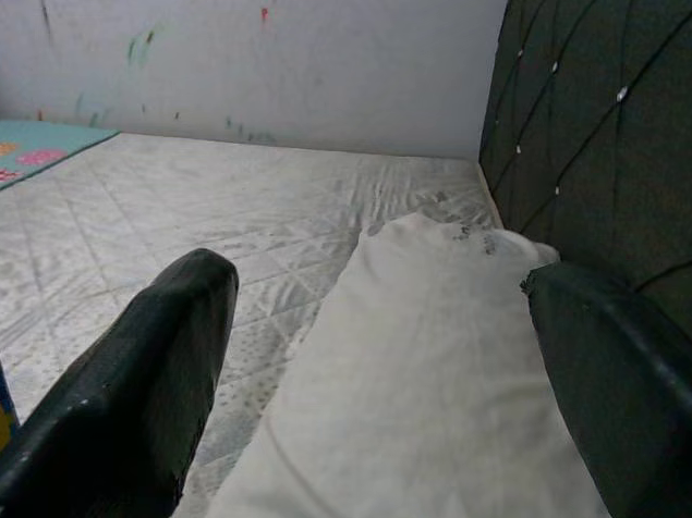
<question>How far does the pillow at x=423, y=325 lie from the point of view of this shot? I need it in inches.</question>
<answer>~18 in</answer>
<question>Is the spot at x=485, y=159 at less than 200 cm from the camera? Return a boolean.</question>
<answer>true</answer>
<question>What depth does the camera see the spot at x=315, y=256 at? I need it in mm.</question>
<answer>~870 mm</answer>
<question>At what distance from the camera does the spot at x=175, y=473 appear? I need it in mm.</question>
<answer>~73 mm</answer>
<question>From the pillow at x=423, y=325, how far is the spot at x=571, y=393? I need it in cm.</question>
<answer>~37 cm</answer>
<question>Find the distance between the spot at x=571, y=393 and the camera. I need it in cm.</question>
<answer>~9 cm</answer>
